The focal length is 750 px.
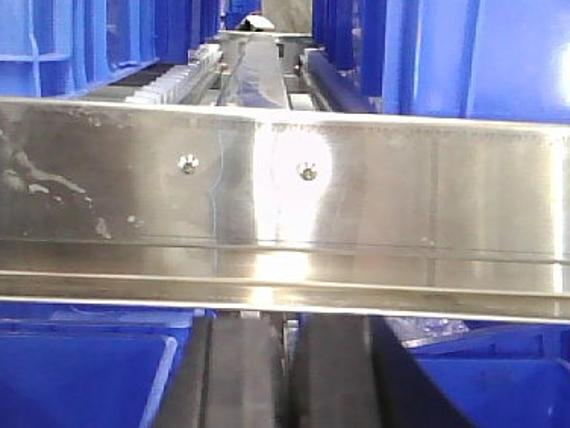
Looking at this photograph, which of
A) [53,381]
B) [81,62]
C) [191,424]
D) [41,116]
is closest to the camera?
[191,424]

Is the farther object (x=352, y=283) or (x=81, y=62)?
(x=81, y=62)

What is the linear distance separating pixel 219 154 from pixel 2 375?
2.257 ft

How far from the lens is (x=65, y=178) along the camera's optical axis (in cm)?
34.9

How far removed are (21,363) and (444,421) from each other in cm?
91.2

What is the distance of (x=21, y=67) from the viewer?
15.42 inches

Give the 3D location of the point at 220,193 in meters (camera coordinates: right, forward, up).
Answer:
(-0.031, 0.353, 0.010)

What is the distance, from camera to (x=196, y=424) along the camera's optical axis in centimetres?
9.0

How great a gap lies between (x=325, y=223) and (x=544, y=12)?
0.143 meters

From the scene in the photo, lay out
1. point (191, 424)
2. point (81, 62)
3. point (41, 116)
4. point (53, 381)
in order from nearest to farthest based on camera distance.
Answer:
point (191, 424)
point (41, 116)
point (81, 62)
point (53, 381)

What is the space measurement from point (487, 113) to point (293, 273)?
0.403ft

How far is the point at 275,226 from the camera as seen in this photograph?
1.172 ft

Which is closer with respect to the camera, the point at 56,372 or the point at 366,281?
the point at 366,281

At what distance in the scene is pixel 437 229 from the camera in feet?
1.175

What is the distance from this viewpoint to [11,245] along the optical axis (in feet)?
1.160

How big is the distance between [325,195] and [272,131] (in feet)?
0.129

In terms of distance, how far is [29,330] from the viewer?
98.4 cm

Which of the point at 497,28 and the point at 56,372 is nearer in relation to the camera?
the point at 497,28

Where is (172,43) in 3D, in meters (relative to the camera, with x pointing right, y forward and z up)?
(-0.131, 0.853, 0.197)

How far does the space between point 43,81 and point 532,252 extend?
27.0 centimetres

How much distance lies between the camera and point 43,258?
35.6 centimetres

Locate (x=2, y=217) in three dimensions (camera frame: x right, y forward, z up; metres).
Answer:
(-0.132, 0.351, -0.002)

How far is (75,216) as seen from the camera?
35.3 cm
